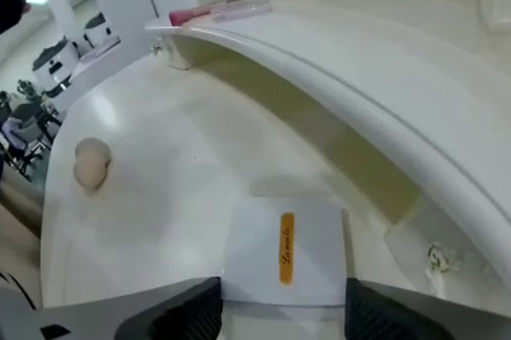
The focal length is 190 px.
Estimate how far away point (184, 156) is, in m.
0.176
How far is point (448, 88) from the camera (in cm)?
6.2
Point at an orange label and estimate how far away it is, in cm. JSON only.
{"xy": [286, 251], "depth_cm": 10.4}
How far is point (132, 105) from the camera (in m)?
0.255
